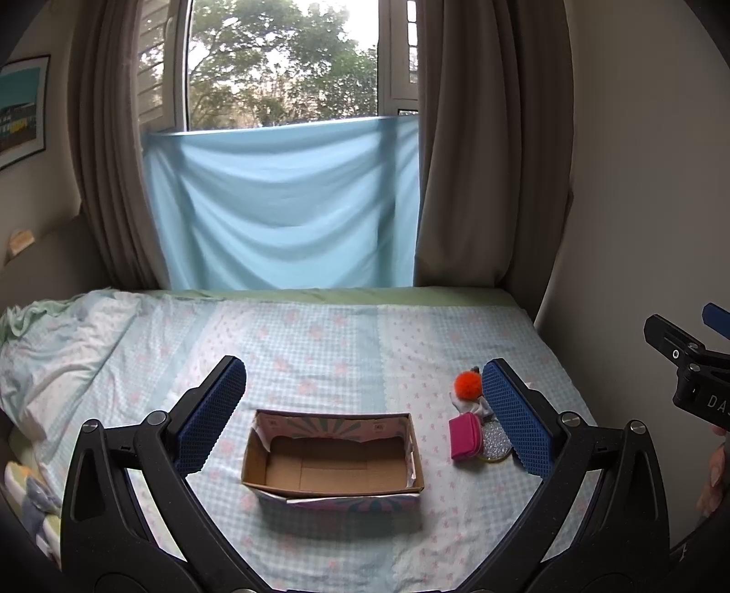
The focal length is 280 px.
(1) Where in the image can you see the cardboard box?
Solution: (332, 459)
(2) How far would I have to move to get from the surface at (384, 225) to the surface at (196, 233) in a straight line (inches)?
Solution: 34.3 inches
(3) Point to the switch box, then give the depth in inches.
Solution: not in frame
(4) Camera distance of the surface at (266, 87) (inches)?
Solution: 34.3 inches
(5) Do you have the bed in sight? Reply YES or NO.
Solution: YES
